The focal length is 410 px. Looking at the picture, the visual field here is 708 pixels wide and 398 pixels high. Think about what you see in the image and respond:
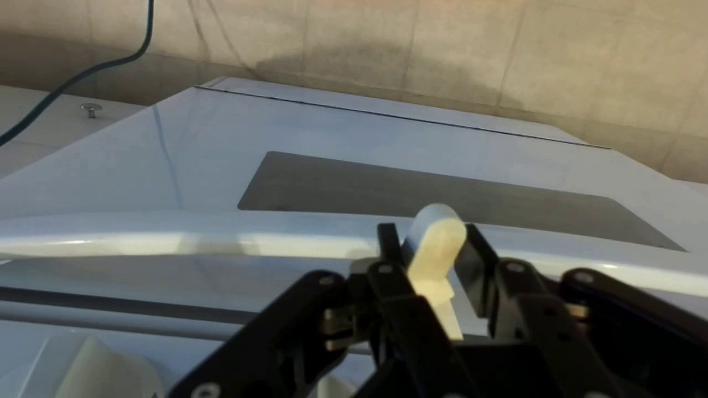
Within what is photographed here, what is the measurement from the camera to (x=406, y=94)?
36.83 inches

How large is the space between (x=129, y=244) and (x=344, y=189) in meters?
0.204

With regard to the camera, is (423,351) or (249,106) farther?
(249,106)

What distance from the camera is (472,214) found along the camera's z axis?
14.28 inches

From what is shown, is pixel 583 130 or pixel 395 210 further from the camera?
pixel 583 130

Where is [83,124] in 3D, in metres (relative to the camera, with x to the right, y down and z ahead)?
(-0.432, -0.122, 0.642)

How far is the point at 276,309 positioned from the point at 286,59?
877 mm

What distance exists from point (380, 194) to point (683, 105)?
97.6 cm

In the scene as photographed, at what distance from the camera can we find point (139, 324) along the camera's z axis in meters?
0.184

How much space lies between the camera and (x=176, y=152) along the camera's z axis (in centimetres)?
39.0

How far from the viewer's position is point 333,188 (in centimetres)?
37.0

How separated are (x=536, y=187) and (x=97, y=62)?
0.940m

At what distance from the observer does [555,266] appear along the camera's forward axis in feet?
0.662

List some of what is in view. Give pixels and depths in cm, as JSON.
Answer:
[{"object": "cream lever", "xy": [437, 251], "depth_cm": 15.0}, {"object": "long oven handle", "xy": [138, 234], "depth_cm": 19.6}]

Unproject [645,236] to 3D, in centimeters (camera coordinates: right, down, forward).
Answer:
(26.6, 3.3, 37.4)

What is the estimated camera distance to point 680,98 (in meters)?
0.950

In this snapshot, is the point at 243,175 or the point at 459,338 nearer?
the point at 459,338

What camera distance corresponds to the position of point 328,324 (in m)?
0.116
